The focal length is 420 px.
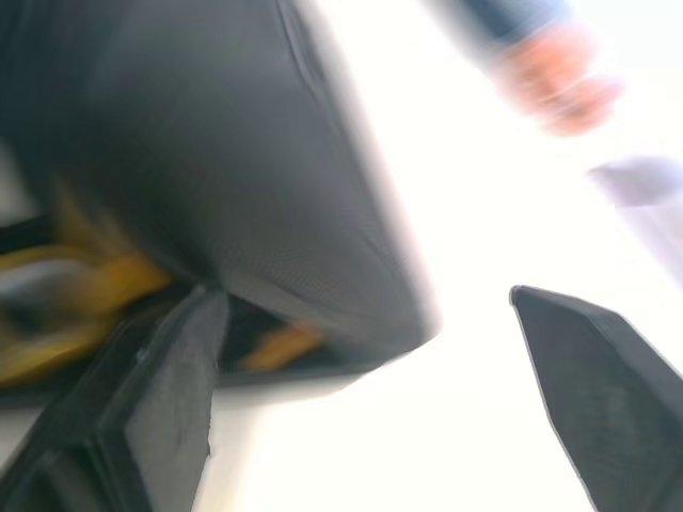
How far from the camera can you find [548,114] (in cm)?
57.2

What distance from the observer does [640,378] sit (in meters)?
0.061

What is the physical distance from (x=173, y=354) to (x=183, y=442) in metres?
0.016

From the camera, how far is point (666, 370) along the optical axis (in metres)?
0.061

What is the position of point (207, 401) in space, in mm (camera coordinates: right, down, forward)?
(-29, 30, 89)

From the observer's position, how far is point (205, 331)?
8.8 centimetres

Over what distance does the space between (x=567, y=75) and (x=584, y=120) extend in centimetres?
9.2

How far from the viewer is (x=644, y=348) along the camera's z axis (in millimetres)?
65

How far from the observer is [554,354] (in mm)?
85

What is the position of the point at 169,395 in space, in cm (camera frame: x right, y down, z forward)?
(-2.7, 2.1, 6.6)

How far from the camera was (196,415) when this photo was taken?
7.9cm

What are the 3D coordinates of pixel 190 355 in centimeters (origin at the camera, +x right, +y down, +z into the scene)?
(-2.8, 1.8, 7.7)

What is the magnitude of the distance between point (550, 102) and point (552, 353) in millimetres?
608

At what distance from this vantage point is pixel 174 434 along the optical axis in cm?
6.7

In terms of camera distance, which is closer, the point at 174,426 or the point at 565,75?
the point at 174,426

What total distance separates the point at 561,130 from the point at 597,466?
59.1cm

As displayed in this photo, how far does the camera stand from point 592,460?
0.073 metres

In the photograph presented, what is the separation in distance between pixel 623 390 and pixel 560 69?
0.622m

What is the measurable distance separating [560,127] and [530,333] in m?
0.570
